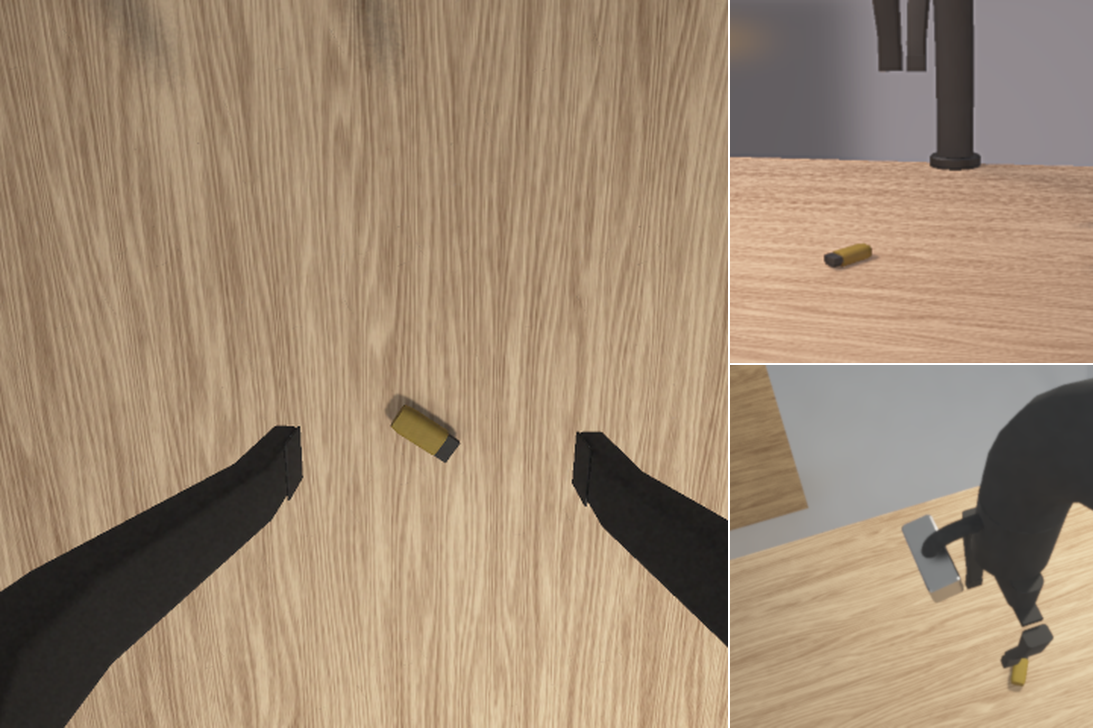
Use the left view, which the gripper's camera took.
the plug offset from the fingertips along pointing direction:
0.16m
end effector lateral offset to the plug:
0.01m to the left
